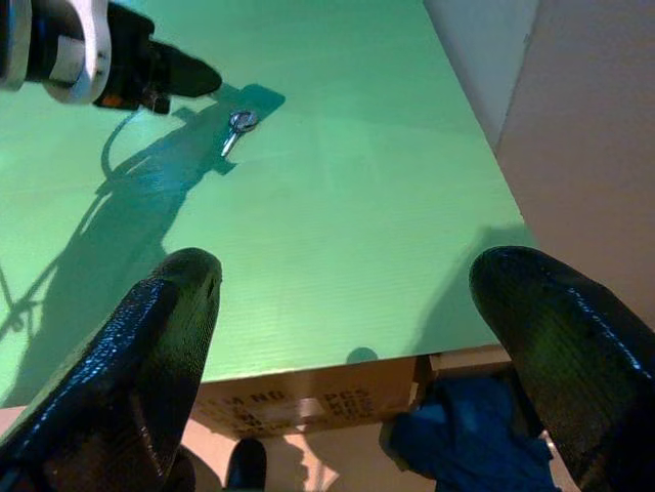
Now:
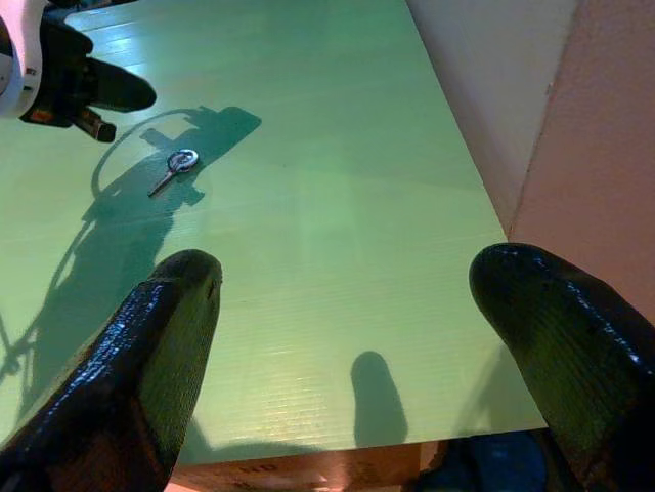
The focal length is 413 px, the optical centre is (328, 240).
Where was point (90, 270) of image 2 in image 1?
[130, 235]
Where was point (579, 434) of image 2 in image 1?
on the gripper
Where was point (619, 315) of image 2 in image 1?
on the gripper
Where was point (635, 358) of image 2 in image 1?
on the gripper
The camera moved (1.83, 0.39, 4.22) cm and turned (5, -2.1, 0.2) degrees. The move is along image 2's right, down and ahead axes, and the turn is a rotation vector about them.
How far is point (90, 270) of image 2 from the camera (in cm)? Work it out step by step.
In image 1: (130, 235)
Lens distortion: small
Without the rotation = (130, 235) rotated by (-5, 2.1, -0.2) degrees = (148, 272)
Disparity in x = 148 − 90 = 58 px
Pixels from centre = 148 − 328 = -180 px
Depth = (focal length × move right − pixels from centre × move ahead) / disparity = (413 × 1.83 − (-180) × 4.22) / 58 = (755.79 − (-759.6)) / 58 = 1515.39 / 58 = 26.1 cm
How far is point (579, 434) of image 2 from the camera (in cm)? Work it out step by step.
In image 1: it moves with the camera, so can't triangulate
Depth by eye ≈ 6.9 cm
